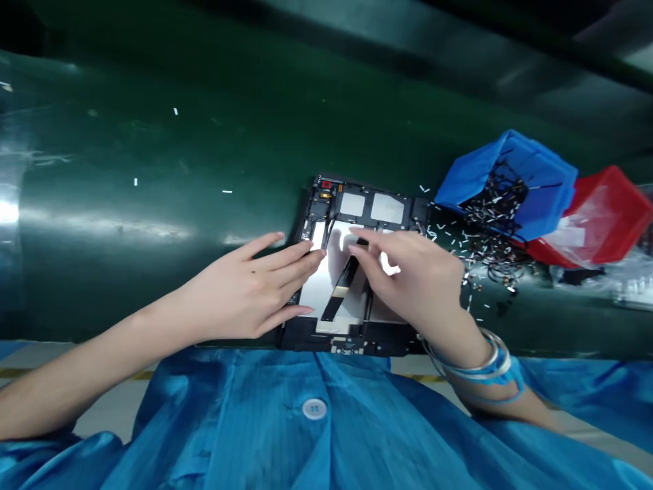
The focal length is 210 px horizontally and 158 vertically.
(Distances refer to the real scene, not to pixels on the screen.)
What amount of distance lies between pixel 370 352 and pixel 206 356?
222mm

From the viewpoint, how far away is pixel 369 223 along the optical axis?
253 millimetres

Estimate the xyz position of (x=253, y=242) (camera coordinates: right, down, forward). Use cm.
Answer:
(-5.8, -0.2, 15.9)

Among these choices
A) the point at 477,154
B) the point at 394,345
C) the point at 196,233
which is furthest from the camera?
the point at 477,154

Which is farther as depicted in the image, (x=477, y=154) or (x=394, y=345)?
(x=477, y=154)

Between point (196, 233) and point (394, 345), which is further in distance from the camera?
point (394, 345)

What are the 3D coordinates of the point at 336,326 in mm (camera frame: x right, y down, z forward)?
(9, 113, 229)

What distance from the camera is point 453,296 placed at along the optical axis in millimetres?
189

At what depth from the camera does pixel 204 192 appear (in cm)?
20.7

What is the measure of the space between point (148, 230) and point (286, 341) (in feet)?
0.67

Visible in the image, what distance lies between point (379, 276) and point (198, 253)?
0.18m

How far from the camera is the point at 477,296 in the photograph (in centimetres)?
34.2

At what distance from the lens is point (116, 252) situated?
172 millimetres

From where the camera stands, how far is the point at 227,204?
0.22 meters

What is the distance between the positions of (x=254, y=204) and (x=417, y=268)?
17.9cm

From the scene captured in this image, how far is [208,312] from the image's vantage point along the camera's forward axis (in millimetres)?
136

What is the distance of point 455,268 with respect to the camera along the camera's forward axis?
7.25 inches

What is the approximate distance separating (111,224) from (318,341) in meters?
0.26

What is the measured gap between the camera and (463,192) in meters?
0.28

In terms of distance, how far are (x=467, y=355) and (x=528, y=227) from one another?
0.751ft

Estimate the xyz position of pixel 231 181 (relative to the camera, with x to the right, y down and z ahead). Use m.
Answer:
(-0.106, -0.095, 0.220)

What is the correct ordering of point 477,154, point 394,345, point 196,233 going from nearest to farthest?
point 196,233
point 394,345
point 477,154
